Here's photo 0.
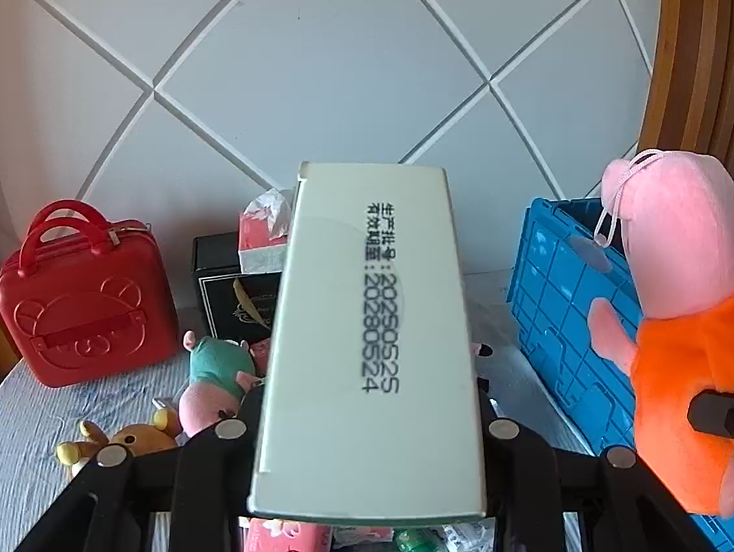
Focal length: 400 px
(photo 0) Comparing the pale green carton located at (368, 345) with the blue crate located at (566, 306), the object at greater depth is the blue crate.
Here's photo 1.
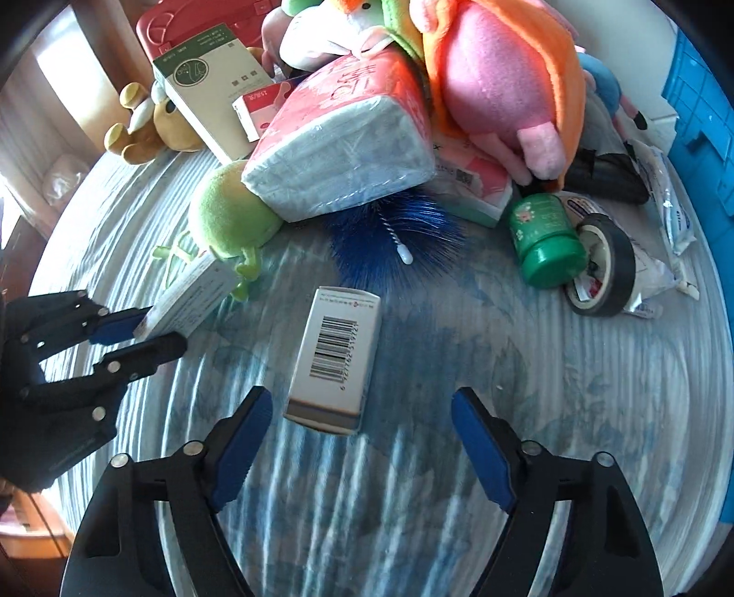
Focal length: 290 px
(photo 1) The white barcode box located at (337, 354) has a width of three centimetres.
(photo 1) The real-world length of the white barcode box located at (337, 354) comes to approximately six centimetres.
